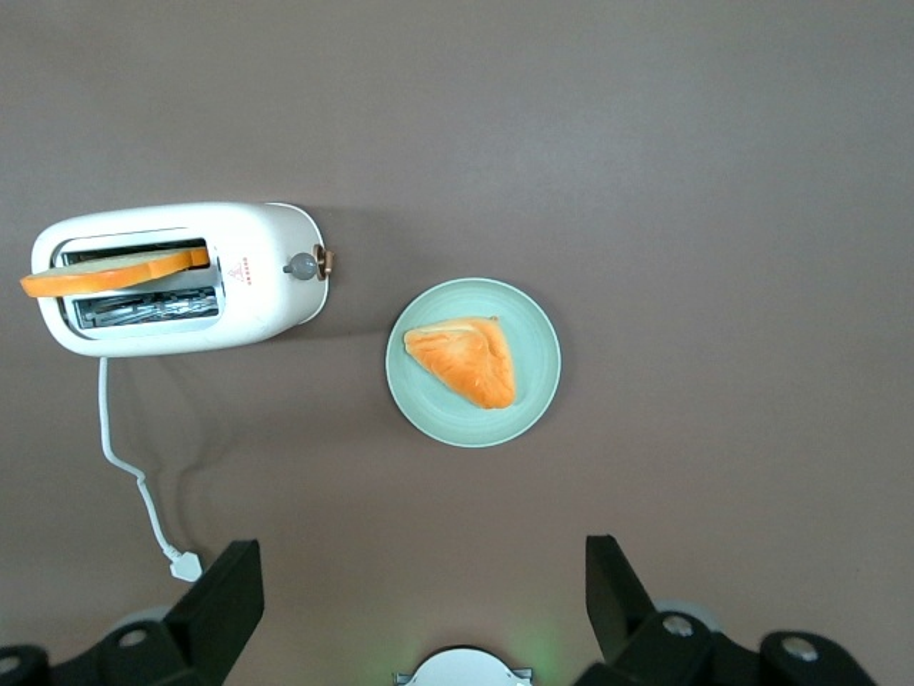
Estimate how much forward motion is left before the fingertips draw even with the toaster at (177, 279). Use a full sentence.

Measured along the approach axis, the fingertips are short of the toaster at (177, 279) by 0.336 meters.

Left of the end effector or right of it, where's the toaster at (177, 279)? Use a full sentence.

In this image, the toaster at (177, 279) sits on the gripper's left.

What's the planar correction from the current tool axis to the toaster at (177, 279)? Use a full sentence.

To line the gripper up with the toaster at (177, 279) in its own frame, it should move 0.243 meters left and 0.068 meters up.

